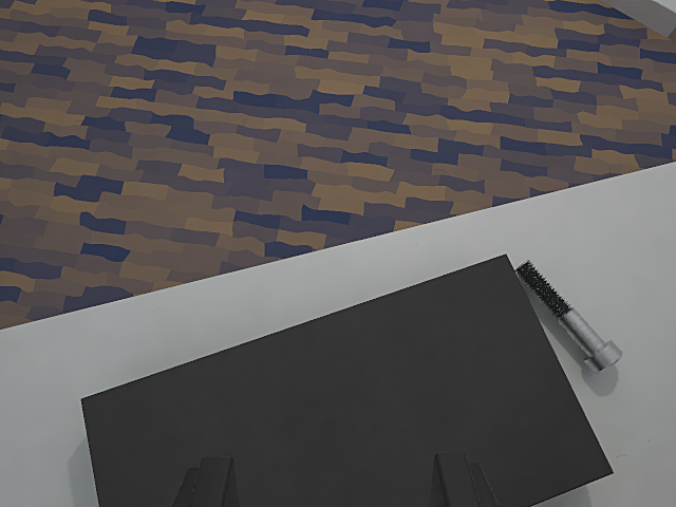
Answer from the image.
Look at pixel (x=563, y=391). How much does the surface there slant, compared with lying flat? 0°
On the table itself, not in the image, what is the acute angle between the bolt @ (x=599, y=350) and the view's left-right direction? 54°
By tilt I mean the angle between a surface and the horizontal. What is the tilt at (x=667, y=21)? 90°
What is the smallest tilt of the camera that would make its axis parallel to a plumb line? 20°
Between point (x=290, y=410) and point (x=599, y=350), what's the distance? 16.5 centimeters
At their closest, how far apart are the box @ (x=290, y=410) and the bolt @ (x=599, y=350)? 1.0 centimeters
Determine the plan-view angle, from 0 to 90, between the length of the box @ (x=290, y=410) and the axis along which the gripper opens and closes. 18°
